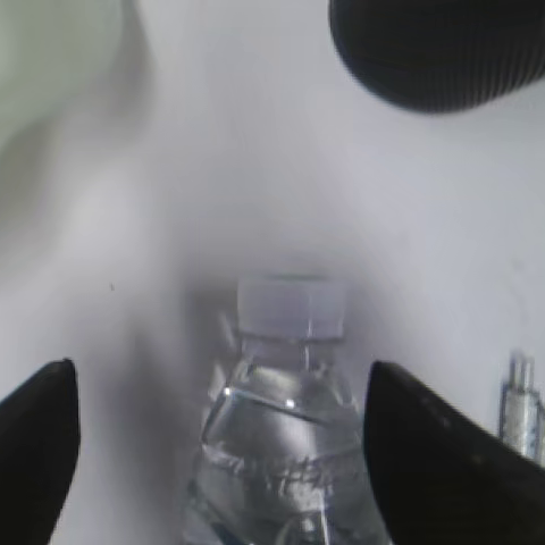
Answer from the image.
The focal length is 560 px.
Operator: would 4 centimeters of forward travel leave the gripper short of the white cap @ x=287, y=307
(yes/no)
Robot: yes
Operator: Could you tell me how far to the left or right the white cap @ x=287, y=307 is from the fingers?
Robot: Something like 1.0 inches right.
